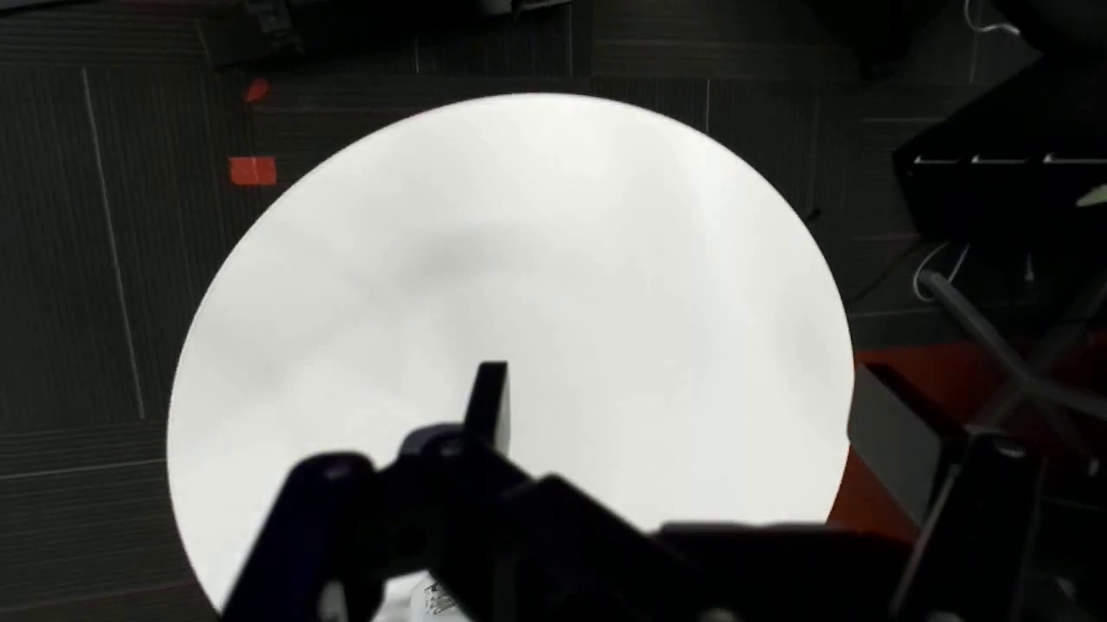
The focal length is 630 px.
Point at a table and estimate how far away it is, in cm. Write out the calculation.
Pixel: (536, 301)
Edges: (174, 381), (834, 282)
Size in pixels = √((834 - 174)² + (381 - 282)²) = 667 px
Real size ≈ 55.7 cm
Depth = focal length × real size / size in pixels = 630 × 55.7 / 667 = 52.6 cm
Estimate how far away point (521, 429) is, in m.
0.549
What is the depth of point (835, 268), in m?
1.462
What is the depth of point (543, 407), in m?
0.549
